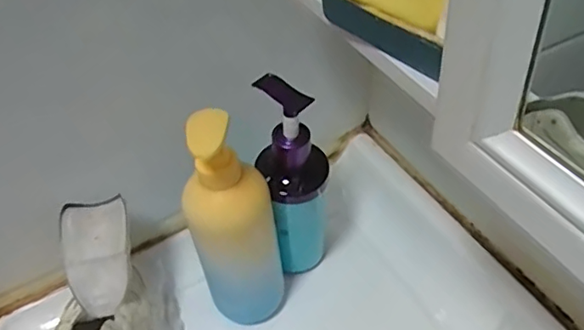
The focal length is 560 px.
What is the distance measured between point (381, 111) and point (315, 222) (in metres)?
0.18

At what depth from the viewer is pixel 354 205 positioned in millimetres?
645

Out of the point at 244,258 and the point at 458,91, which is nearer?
the point at 458,91

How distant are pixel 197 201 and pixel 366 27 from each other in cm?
19.9

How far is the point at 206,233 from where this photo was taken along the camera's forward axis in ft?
1.57

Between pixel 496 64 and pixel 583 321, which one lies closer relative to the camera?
pixel 496 64

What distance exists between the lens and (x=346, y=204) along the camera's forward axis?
0.65 m

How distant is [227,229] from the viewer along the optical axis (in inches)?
18.92

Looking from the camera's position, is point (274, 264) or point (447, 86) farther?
point (274, 264)

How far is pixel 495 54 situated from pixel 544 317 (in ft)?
1.22

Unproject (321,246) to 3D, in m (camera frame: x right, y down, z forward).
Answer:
(0.031, 0.087, 0.601)

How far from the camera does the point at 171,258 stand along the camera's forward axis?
1.986 ft

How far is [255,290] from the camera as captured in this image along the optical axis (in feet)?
1.79

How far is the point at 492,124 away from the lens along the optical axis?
272 mm

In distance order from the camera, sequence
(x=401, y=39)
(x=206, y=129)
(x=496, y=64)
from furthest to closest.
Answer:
(x=206, y=129)
(x=401, y=39)
(x=496, y=64)

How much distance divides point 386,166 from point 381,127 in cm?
5.7

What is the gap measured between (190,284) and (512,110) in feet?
1.42

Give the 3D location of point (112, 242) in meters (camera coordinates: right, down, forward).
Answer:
(-0.163, 0.071, 0.511)

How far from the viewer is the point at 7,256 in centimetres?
53.7

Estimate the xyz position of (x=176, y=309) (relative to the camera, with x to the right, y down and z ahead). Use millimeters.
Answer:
(-120, 149, 581)

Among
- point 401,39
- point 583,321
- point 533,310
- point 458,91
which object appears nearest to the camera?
point 458,91

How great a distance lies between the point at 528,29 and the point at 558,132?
36.7 centimetres

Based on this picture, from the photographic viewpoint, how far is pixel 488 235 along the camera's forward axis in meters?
0.56
